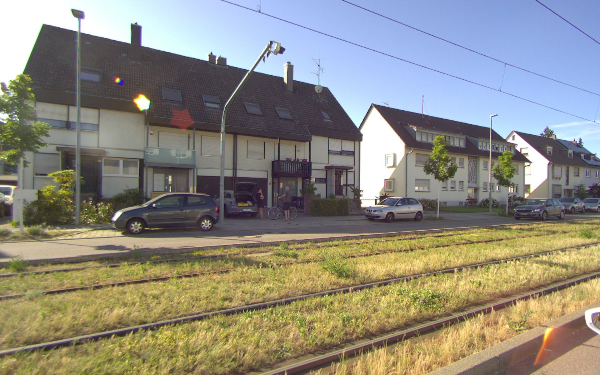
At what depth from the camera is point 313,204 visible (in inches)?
762

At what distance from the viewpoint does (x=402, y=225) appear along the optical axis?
14.3 m

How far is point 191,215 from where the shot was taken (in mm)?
12006

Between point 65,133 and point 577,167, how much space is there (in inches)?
2735

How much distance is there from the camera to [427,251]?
7.48m

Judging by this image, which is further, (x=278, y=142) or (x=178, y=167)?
(x=278, y=142)

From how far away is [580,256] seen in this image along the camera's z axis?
23.0ft

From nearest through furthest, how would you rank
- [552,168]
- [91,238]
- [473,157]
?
1. [91,238]
2. [473,157]
3. [552,168]

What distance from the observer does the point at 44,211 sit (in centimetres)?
1266

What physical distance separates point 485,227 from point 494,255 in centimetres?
617

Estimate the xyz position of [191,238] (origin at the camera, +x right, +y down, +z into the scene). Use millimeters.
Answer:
(-3418, 1441, 9480)

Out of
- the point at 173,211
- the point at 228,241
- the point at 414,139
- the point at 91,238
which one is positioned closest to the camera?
the point at 228,241

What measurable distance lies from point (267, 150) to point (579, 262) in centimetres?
2015

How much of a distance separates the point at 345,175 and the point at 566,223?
52.8 ft

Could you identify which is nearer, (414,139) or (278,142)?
(278,142)

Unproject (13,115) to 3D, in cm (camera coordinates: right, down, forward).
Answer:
(-906, -223, 966)

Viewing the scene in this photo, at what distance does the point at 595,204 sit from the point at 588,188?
2311 cm

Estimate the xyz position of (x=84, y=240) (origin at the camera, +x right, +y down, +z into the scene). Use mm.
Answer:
(-6379, 1426, 9008)

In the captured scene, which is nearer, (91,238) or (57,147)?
(91,238)

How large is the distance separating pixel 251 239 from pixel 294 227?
15.3 feet

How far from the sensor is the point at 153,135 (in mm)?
20109

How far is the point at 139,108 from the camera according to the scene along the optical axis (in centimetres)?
1943

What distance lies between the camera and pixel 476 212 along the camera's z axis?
970 inches
